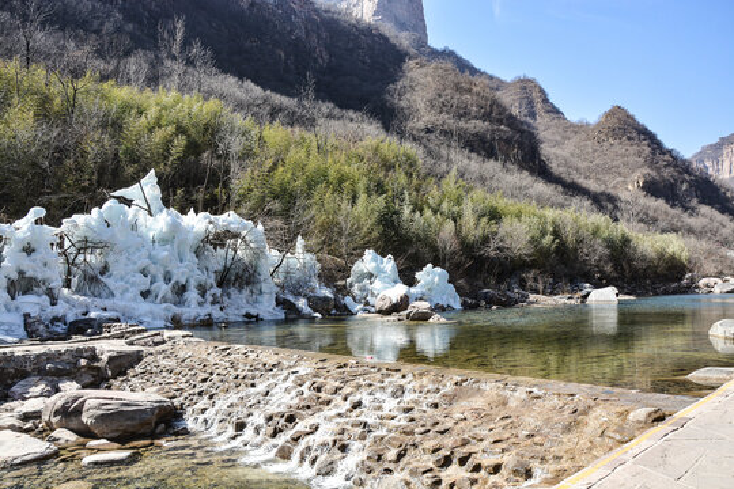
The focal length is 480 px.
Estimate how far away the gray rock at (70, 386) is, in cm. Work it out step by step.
Opposite edges: (58, 386), (80, 385)
Physical size ≈ 36.8 cm
Size in the image = √((80 - 58)² + (386 - 385)²) = 22 px
Depth = focal length · physical size / size in the image = 480 · 36.8 / 22 = 802.9 cm
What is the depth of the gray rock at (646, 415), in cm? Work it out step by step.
Opposite edges: (627, 415), (665, 415)
Physical size ≈ 30.7 cm
Size in the image = 665 - 627 = 38 px
Depth = focal length · physical size / size in the image = 480 · 30.7 / 38 = 387.8 cm
